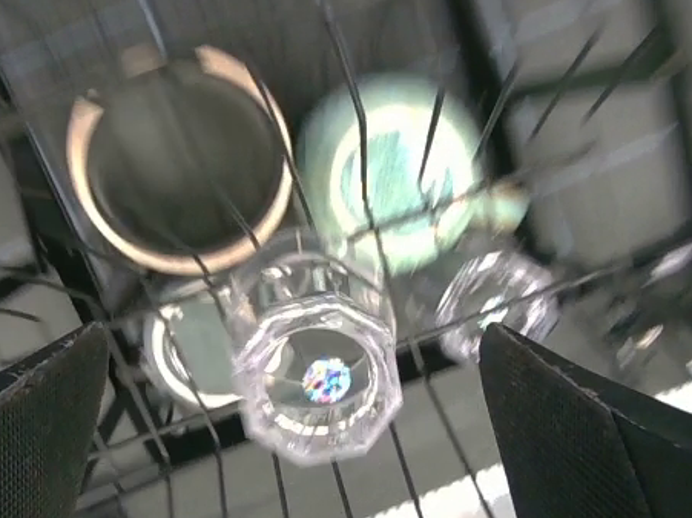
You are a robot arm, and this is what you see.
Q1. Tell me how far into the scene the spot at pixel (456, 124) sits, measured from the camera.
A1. 318 millimetres

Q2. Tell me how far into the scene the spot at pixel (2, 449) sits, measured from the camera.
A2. 91 millimetres

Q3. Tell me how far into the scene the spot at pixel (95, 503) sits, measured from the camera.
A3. 451 millimetres

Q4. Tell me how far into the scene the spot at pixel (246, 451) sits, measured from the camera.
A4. 455 millimetres

